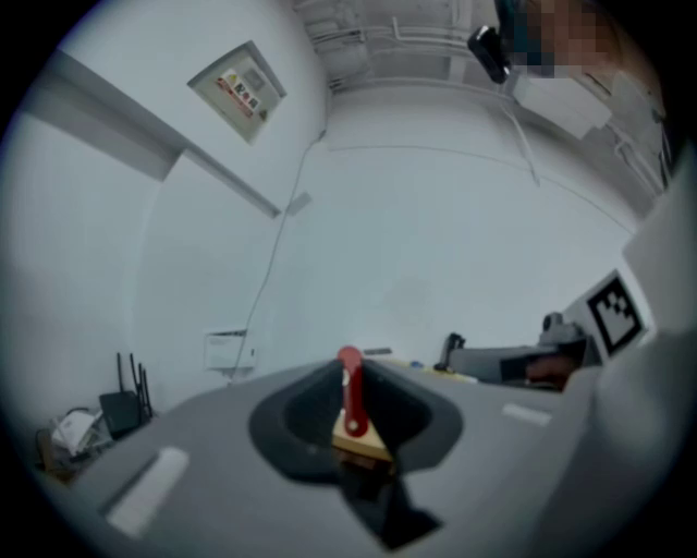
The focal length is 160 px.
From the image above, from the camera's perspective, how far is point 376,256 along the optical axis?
35.12 inches

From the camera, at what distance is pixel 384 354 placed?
0.622m

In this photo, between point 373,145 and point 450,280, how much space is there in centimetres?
108.1

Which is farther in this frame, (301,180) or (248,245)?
(301,180)

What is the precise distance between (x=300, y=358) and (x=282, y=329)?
0.205 m

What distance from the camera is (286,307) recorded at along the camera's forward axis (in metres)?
0.976

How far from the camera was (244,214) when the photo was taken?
30.27 inches

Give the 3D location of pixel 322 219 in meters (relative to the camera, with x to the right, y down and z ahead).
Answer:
(-0.167, -0.376, 1.014)

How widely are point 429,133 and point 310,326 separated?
1.607 meters

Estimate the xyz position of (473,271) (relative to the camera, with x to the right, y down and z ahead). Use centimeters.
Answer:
(65.5, -3.3, 74.8)

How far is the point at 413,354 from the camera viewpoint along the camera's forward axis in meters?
0.762

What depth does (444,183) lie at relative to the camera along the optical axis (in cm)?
85.3

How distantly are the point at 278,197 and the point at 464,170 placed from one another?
3.976 feet

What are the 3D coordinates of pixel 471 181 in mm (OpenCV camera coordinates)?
(772, -613, 812)

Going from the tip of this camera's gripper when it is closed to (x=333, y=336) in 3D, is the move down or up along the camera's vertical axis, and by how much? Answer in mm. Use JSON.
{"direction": "down", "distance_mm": 268}

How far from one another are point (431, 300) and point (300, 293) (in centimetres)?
74.2

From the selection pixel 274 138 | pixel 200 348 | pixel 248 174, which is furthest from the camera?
pixel 274 138

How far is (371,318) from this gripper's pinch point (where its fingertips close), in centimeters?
76.0

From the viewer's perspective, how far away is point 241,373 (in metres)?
0.819

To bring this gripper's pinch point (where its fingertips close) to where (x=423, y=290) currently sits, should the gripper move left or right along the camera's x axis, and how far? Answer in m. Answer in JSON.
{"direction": "right", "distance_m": 0.373}

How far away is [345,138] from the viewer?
3.578ft

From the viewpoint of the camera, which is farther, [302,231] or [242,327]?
[302,231]

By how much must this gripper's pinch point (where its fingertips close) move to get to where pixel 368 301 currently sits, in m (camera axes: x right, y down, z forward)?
(0.097, 0.070, 0.754)

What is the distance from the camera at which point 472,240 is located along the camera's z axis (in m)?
0.771

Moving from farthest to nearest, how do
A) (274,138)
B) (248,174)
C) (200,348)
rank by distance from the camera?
1. (274,138)
2. (248,174)
3. (200,348)

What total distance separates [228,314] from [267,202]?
26.35 inches
